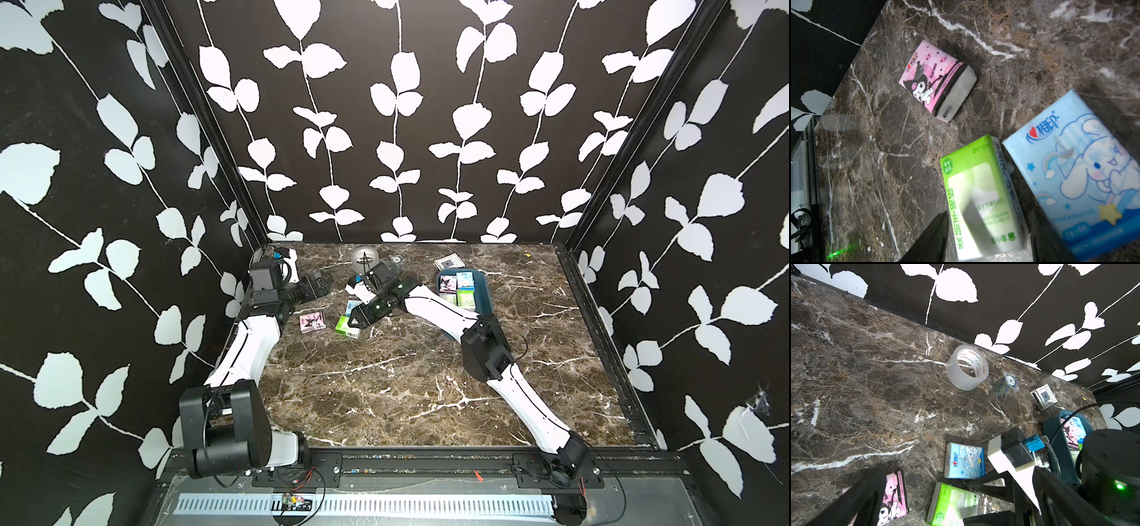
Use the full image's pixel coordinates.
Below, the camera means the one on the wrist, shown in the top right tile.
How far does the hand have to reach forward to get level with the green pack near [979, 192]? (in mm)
13 millimetres
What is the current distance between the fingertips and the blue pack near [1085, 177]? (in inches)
2.4 inches
